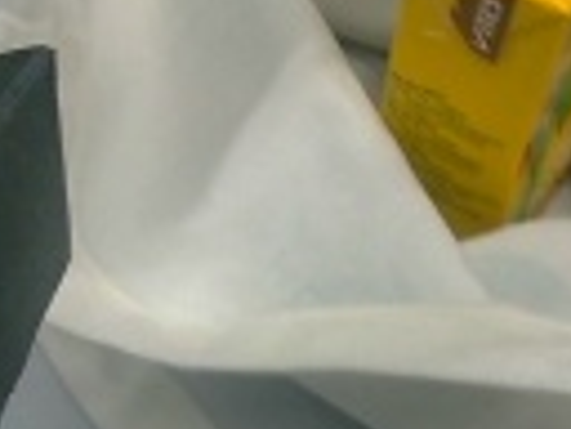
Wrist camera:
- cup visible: false
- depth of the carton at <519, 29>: 21 cm
